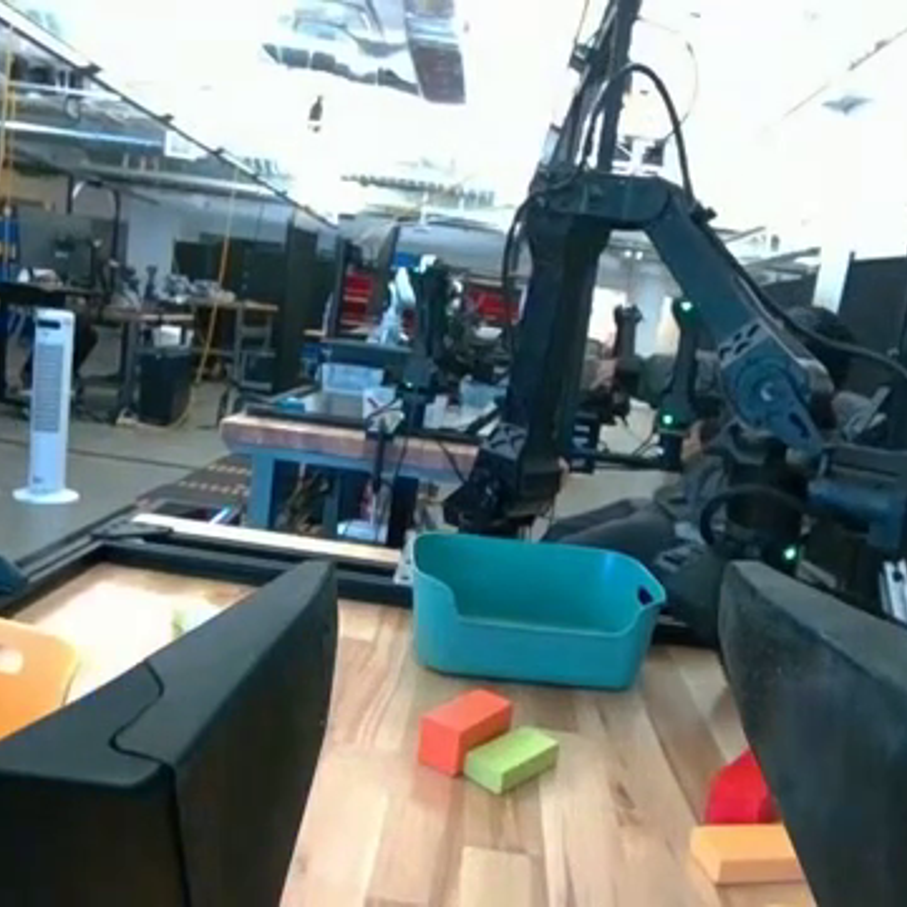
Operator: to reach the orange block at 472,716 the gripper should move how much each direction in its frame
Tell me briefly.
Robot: The fingertips need to go 6 mm to the left, 269 mm down and 329 mm forward.
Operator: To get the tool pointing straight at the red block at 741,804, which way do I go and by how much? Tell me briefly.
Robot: Go 147 mm to the right and 287 mm down.
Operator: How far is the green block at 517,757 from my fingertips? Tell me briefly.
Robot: It measures 420 mm.
